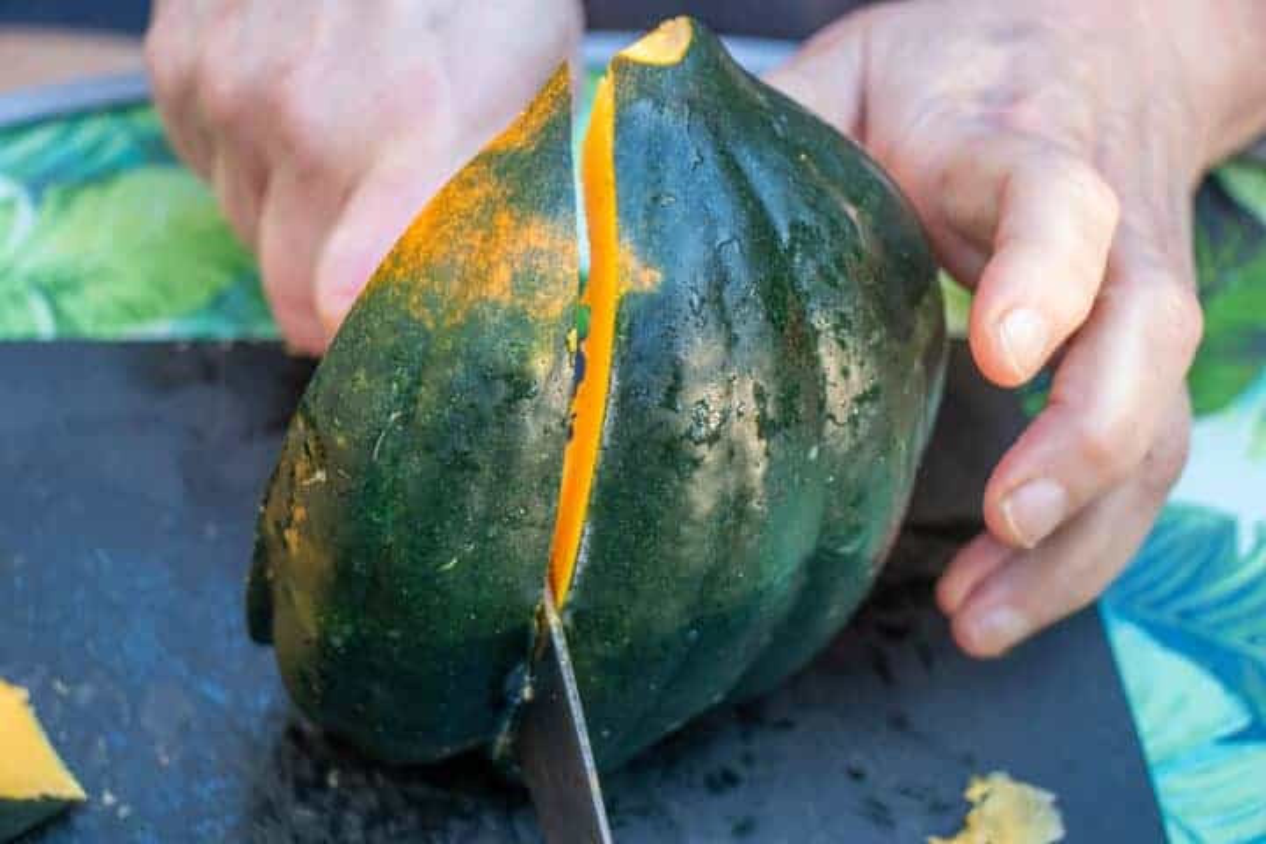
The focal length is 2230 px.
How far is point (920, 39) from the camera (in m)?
0.531
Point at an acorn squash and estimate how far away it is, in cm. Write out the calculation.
Location: (607, 419)
Edge pixels: (322, 720), (860, 155)
Size in pixels = √((860 - 322)² + (720 - 155)²) = 780 px
True size ≈ 13.5 cm
Distance from the camera = focal length × true size / size in pixels = 2230 × 13.5 / 780 = 38.6 cm
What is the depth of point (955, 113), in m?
0.497
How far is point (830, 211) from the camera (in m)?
0.403
